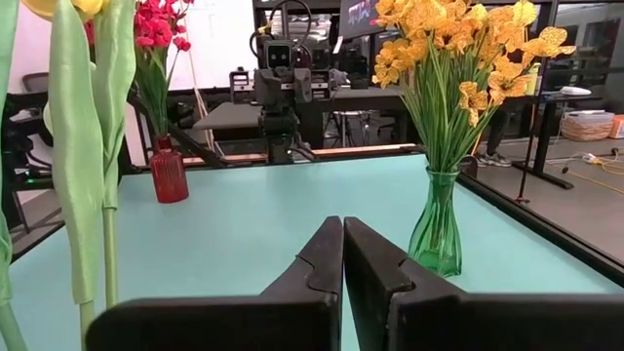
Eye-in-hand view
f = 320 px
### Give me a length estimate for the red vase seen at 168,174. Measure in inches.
Approx. 5 inches

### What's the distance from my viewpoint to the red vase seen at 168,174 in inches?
Approx. 23 inches

